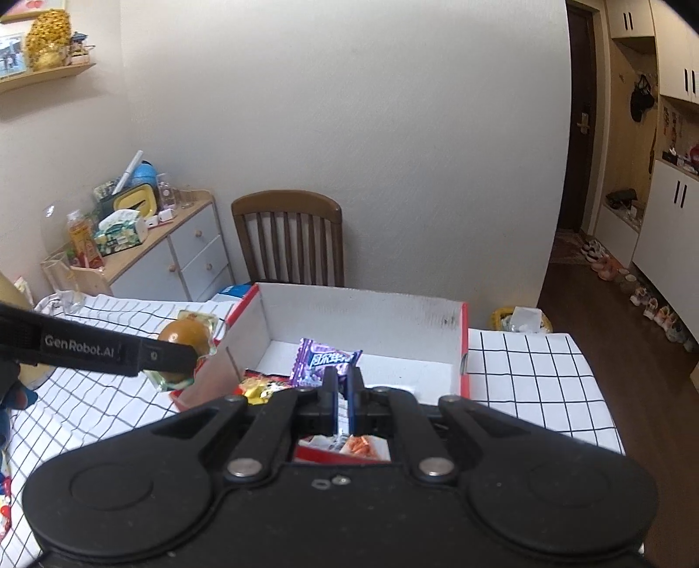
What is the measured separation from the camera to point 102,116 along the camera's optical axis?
2.674ft

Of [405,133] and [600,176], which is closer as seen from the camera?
[405,133]

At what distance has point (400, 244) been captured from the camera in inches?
44.94

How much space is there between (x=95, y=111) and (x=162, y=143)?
1.081ft

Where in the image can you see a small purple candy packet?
[326,363]

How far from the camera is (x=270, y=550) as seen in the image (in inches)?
1.43

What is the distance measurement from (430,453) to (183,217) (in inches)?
44.07

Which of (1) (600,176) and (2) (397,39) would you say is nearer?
(2) (397,39)

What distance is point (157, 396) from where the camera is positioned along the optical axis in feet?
1.337

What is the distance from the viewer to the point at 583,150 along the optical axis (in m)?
1.972

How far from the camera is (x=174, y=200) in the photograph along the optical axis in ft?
3.482

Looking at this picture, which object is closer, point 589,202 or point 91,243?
point 91,243

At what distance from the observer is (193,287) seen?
3.442 feet

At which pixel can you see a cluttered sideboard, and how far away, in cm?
(131, 258), 76.0 cm

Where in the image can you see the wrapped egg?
(186, 339)

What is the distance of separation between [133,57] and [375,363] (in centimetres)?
139.1

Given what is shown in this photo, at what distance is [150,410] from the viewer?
0.388 m

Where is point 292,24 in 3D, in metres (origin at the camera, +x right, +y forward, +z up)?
(-0.157, 0.739, 0.851)

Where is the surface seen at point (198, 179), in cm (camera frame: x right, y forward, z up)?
(-55.0, 110.1, 45.0)

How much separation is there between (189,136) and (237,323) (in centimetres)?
97.9
